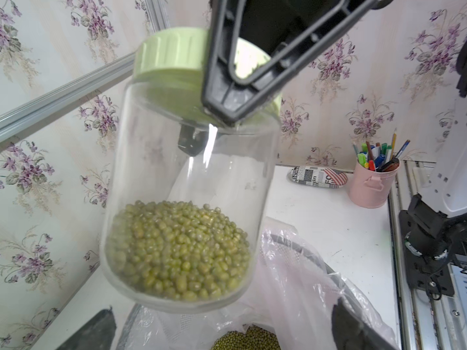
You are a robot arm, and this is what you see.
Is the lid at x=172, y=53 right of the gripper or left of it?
The answer is left.
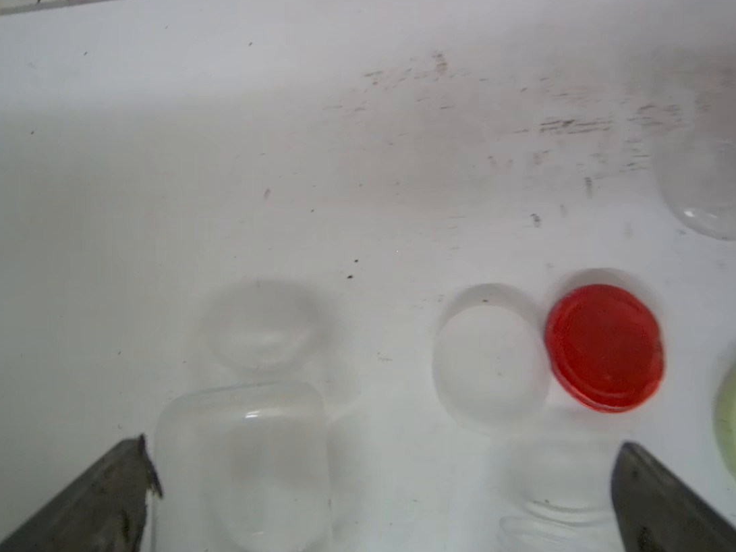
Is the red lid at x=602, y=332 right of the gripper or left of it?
The answer is right.
